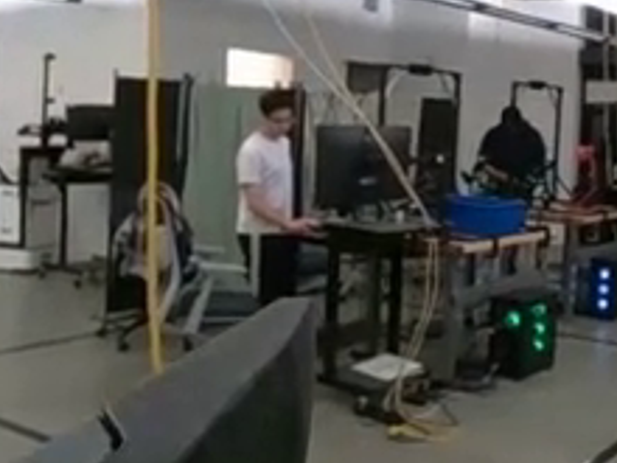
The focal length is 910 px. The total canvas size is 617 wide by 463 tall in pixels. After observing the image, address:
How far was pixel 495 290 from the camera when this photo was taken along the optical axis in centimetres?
523.5

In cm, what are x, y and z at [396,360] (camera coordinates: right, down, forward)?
(49.2, 69.2, 495.1)

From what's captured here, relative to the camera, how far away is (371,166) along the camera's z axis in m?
4.859

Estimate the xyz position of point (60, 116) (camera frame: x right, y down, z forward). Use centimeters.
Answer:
(-170.3, -81.6, 661.5)

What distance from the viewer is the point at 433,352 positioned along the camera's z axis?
5.015m

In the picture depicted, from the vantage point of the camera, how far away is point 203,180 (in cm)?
560.5

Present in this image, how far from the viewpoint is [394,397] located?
4.602m

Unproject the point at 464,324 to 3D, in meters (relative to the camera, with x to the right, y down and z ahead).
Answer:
(0.895, 0.523, 5.138)

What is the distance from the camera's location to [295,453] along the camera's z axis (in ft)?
0.329

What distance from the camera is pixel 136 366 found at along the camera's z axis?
16.887ft

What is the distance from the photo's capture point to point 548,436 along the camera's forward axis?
427.9cm

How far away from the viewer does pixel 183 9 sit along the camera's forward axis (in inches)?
241.64
